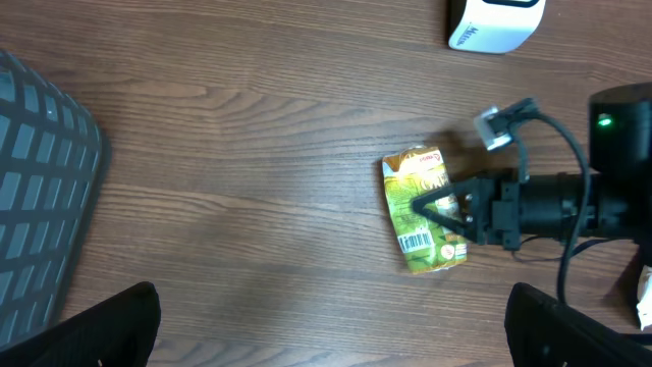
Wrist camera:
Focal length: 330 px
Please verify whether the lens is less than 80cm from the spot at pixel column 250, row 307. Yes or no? yes
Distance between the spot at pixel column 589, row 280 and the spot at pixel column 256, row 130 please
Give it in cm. about 44.6cm
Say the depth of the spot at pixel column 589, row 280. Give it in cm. about 40.6cm
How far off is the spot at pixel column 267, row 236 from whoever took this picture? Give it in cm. about 37.5cm
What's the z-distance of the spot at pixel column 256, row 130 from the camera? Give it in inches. about 15.1in
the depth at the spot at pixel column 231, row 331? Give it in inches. about 14.3in
